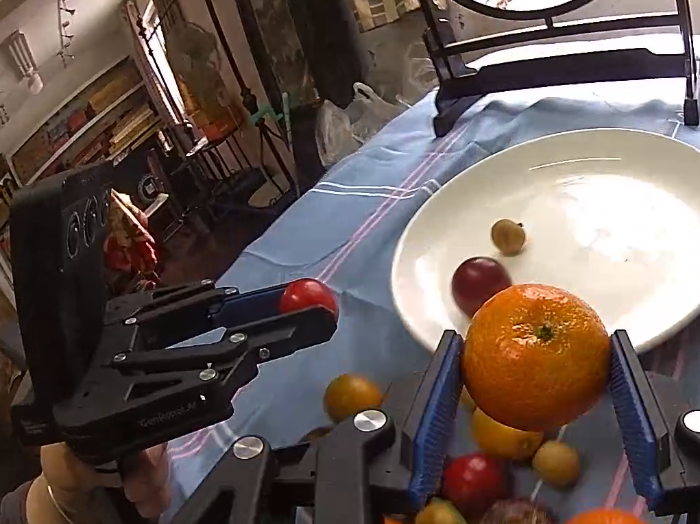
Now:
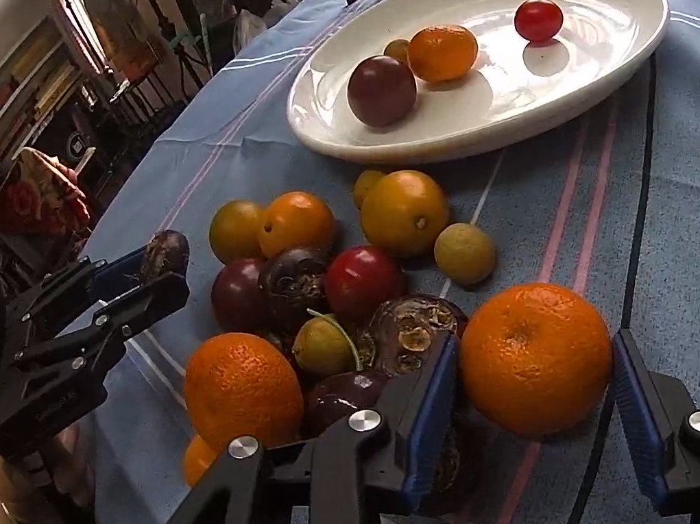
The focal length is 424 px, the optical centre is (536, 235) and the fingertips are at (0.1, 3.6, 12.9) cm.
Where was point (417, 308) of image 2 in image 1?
[521, 512]
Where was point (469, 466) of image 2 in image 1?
out of view
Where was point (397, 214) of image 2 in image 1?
[505, 436]
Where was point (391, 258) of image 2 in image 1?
[498, 462]
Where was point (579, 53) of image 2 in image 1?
[659, 267]
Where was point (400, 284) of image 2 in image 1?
[505, 484]
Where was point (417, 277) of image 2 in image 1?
[518, 476]
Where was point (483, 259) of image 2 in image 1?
[571, 471]
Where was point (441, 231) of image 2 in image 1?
[538, 448]
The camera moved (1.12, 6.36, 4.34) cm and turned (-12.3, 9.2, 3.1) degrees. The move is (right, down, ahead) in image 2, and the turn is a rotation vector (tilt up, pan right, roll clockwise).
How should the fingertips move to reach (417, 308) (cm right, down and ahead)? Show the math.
In image 1: (521, 512)
Lens distortion: too large to triangulate
Depth ≈ 13.7 cm
Right of the camera ≈ -4.0 cm
Down from the camera ≈ 2.5 cm
From the fingertips = (right, down, depth) - fingertips = (-4.0, 2.5, 13.7) - (0.1, 3.6, 12.9) = (-4.1, -1.1, 0.8) cm
Is that point where the fingertips would close? maybe
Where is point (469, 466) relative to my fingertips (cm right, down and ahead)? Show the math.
In image 1: out of view, so can't triangulate
Depth ≈ 11.0 cm
Right of the camera ≈ -2.0 cm
Down from the camera ≈ 6.8 cm
From the fingertips = (right, down, depth) - fingertips = (-2.0, 6.8, 11.0) - (0.1, 3.6, 12.9) = (-2.1, 3.2, -1.9) cm
Is that point where the fingertips would close? no
